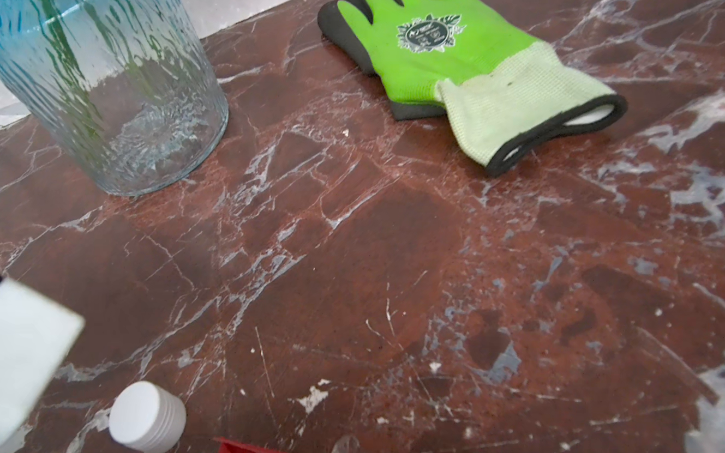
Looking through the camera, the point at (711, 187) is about 19.2cm away.
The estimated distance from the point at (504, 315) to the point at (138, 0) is 25.2cm.
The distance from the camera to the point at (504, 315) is 16.5cm.
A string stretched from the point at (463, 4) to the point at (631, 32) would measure 10.3cm.
